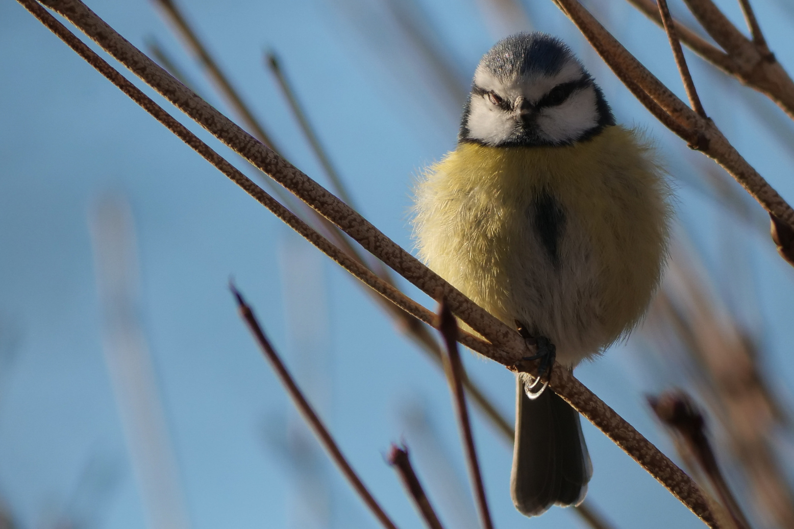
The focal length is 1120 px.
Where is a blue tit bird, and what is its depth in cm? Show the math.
Position in the image: (548, 235)
Endpoints: (532, 33), (564, 504)
Apparent span = sqrt((564 - 532)^2 + (504 - 33)^2) = 472 px
Physical span: about 11.0 cm
Depth = focal length * physical span / apparent span = 1120 * 11.0 / 472 = 26.1 cm
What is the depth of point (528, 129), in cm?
26.7
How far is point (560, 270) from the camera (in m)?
0.257
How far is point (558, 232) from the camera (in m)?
0.251
